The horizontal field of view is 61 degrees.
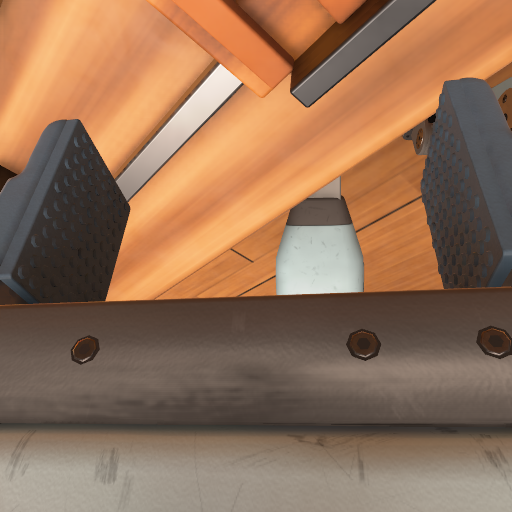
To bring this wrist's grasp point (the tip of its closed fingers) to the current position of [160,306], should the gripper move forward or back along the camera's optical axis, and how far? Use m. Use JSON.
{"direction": "back", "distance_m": 0.056}

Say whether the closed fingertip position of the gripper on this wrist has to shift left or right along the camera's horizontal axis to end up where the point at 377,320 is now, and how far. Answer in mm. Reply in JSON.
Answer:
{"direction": "right", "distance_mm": 17}

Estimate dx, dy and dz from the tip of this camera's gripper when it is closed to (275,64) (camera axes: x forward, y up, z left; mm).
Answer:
(110, 75, -9)

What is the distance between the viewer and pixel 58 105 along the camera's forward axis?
0.354 metres

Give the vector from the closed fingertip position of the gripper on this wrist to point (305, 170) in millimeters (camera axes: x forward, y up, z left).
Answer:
(257, 46, -42)

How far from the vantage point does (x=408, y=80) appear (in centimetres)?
30.9

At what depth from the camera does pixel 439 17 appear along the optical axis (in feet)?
0.900

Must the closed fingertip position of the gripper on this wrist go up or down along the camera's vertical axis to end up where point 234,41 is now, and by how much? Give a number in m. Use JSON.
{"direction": "up", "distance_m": 0.084}

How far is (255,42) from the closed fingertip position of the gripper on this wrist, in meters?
0.131

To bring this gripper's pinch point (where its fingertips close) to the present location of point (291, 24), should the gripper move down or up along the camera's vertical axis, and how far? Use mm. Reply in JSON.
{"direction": "up", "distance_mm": 94}

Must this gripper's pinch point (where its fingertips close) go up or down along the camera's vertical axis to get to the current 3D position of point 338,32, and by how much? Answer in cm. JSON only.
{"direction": "up", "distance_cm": 8.2}

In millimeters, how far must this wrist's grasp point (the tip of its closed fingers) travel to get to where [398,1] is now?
120

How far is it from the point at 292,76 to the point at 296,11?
31 millimetres

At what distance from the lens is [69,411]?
64 millimetres

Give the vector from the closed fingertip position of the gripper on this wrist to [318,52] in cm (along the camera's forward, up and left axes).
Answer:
(9.7, 7.6, -3.1)

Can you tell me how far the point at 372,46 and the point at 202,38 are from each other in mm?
95

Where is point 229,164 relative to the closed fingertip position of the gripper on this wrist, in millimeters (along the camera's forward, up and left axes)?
(259, 52, 25)

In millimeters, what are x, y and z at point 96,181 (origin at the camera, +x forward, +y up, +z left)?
(127, 22, 47)

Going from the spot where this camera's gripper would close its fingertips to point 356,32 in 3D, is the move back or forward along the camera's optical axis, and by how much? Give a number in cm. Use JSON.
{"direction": "forward", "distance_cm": 7.6}

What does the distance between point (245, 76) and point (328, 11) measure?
0.204 feet
